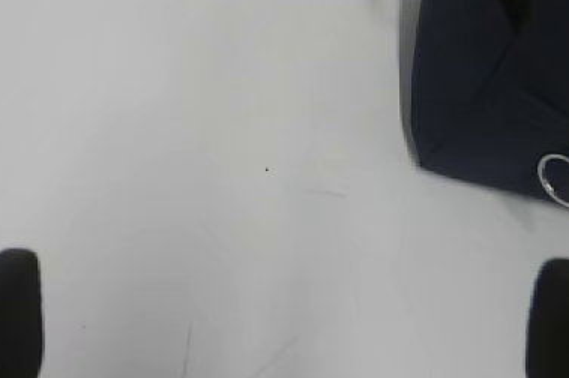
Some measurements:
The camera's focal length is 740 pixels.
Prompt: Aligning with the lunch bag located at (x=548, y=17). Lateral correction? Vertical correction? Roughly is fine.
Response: right 12 centimeters; up 0 centimeters

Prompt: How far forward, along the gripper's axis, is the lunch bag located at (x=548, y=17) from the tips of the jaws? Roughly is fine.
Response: 22 centimeters

